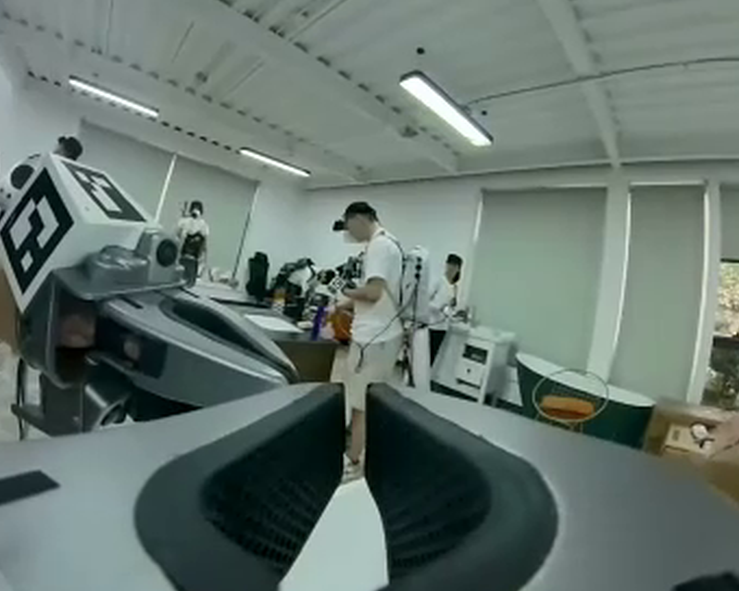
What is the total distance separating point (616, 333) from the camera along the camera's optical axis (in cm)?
303.9

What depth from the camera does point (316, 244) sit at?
201.77 inches

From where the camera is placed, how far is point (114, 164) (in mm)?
3948

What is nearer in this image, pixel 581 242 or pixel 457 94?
pixel 457 94

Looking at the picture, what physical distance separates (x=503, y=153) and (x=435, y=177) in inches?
40.63

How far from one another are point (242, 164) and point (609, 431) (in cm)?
583.5

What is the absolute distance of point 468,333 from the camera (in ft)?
11.31

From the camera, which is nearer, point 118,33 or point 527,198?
point 118,33

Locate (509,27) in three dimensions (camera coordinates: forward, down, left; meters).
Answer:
(1.648, -1.747, -0.978)

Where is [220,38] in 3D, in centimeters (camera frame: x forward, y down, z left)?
(218.1, -224.3, 133.6)

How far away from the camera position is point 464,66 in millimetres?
2192

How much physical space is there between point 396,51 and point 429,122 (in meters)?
1.23

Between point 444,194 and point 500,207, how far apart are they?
2.770ft

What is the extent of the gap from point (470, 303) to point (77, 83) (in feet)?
18.56

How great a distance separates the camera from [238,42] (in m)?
1.95

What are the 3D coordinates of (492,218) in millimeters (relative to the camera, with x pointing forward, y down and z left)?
(4013, -957, -1594)

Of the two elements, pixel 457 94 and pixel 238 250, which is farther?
pixel 238 250

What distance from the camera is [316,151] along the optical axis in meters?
4.67

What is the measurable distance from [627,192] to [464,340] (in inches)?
94.06

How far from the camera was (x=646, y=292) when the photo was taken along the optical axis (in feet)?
9.38

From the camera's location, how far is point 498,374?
3418 mm
